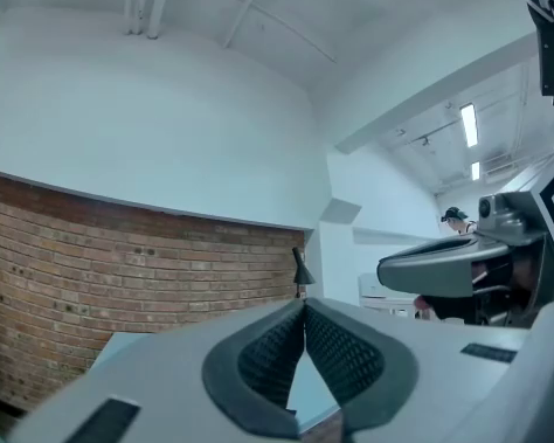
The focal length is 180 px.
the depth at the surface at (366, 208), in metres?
1.833 metres

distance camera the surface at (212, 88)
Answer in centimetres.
112.4 centimetres

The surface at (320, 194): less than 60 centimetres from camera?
No

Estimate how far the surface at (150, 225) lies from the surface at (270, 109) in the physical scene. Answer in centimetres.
129.7 centimetres

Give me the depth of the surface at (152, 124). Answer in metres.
0.865 metres

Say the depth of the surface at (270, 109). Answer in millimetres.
1400 millimetres

